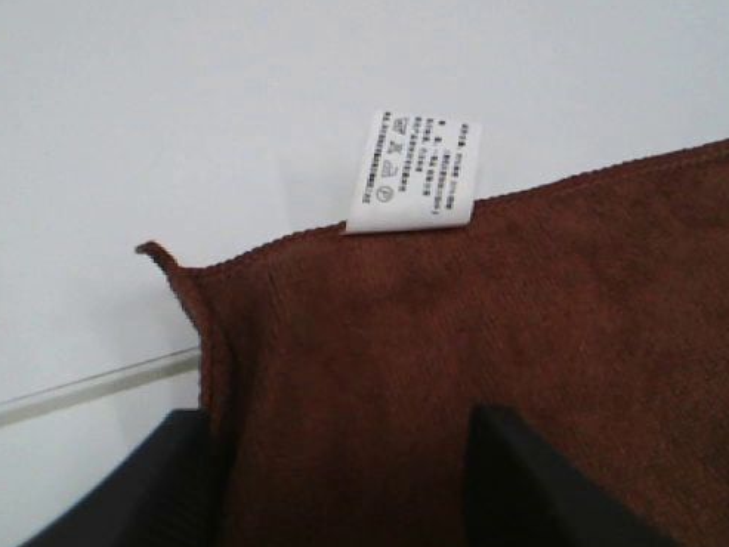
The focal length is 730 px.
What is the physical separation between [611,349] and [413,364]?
42mm

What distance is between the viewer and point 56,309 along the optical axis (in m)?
0.166

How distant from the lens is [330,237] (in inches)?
6.74

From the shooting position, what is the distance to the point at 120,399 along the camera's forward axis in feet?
0.496

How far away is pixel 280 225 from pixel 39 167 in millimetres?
72

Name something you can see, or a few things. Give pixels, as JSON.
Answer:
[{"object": "white tag", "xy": [411, 172]}]

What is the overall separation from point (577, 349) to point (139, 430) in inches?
3.62

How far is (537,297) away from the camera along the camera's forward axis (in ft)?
0.538

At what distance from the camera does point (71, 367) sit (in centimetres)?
15.6

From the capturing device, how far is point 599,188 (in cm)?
18.6

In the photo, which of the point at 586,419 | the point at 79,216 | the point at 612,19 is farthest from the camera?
the point at 612,19

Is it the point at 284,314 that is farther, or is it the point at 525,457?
the point at 284,314

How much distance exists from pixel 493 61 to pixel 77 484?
0.161 meters

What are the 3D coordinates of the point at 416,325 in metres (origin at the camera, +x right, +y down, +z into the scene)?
(0.011, 0.011, 0.157)

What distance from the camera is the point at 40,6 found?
0.242m

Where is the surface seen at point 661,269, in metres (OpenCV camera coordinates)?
(0.068, -0.001, 0.170)

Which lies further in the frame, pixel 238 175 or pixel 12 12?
pixel 12 12

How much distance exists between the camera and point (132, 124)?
0.676 feet
